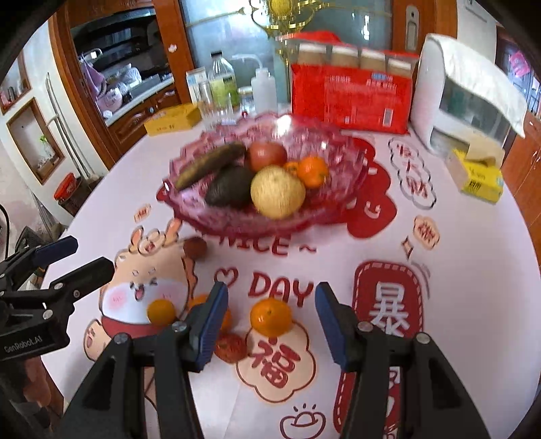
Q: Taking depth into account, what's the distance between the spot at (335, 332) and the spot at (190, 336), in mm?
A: 62 millimetres.
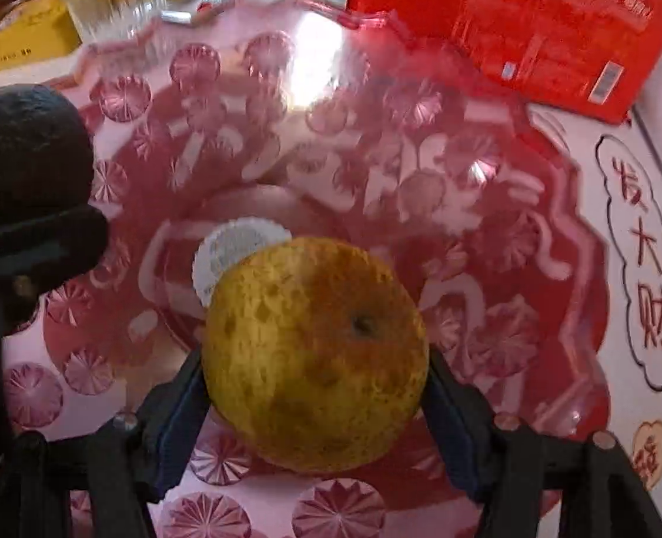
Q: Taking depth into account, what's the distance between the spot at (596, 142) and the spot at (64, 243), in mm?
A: 356 millimetres.
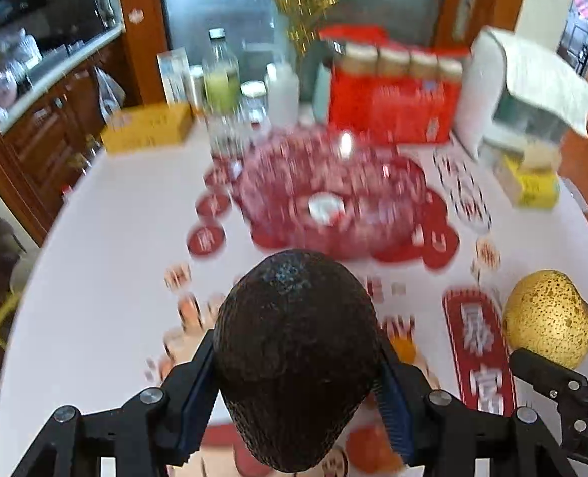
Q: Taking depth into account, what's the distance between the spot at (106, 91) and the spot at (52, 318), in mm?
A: 1659 millimetres.
